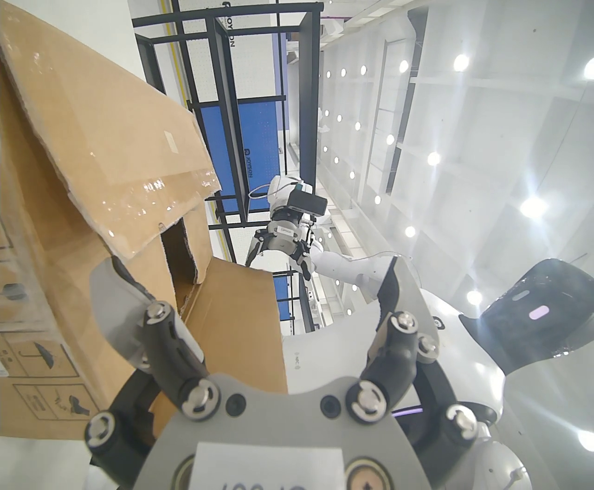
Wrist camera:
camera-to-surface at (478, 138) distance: 4.00 m
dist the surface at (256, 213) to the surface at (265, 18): 2.29 m
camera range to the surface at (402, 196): 5.81 m
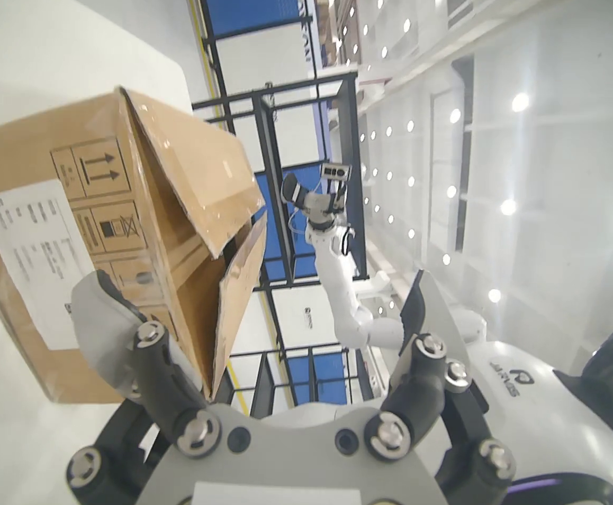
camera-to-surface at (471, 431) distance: 0.07 m
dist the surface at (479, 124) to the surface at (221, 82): 5.30 m
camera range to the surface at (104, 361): 0.08 m
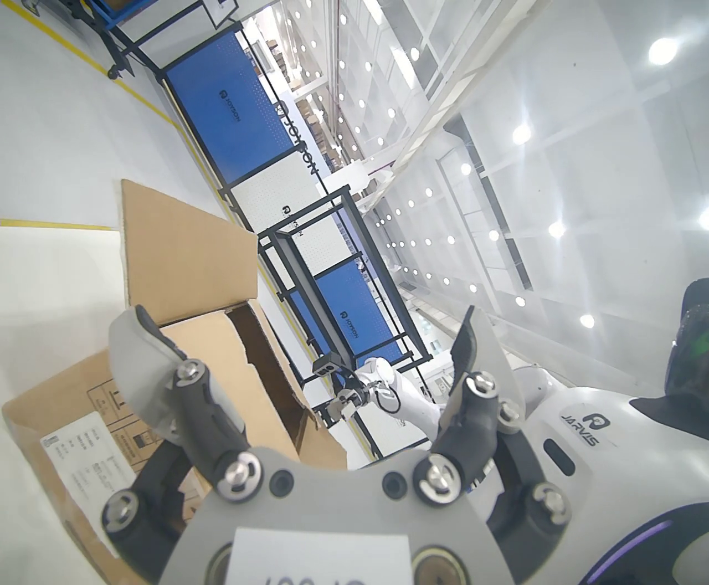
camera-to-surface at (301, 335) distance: 3.35 m
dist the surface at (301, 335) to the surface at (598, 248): 4.98 m
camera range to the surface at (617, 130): 3.23 m
